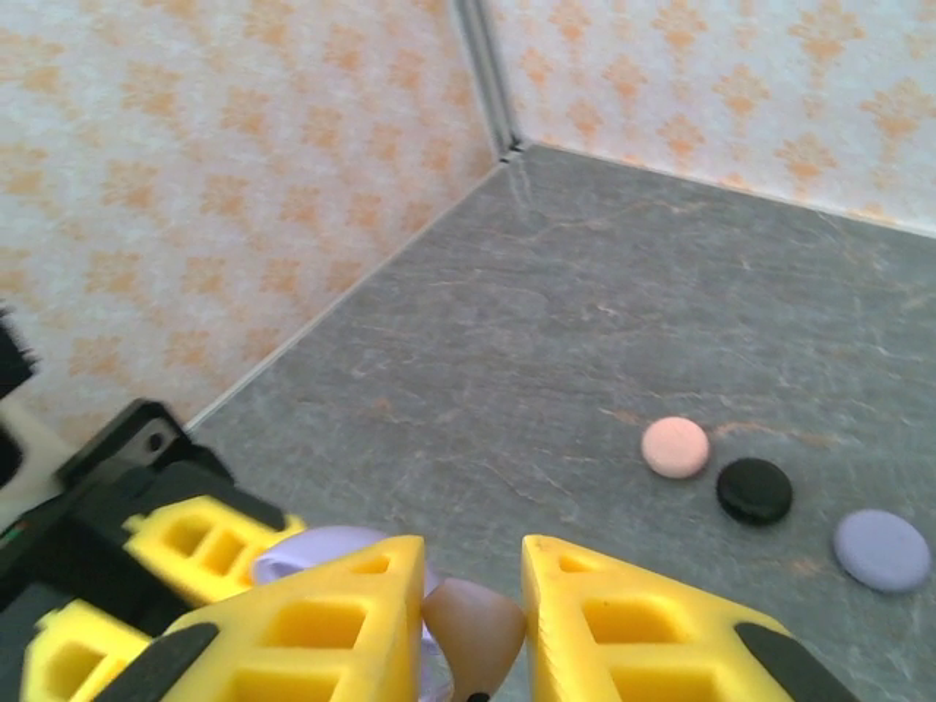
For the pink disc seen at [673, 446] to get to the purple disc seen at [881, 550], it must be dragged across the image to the right.
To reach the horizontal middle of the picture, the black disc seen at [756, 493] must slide left.
